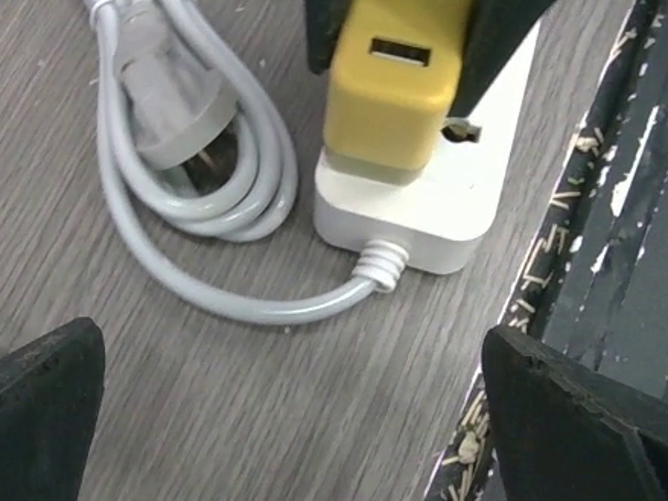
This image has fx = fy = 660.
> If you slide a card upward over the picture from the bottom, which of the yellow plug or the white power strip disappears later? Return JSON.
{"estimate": "the yellow plug"}
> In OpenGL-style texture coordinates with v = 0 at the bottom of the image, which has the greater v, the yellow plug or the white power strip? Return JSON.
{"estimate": "the yellow plug"}
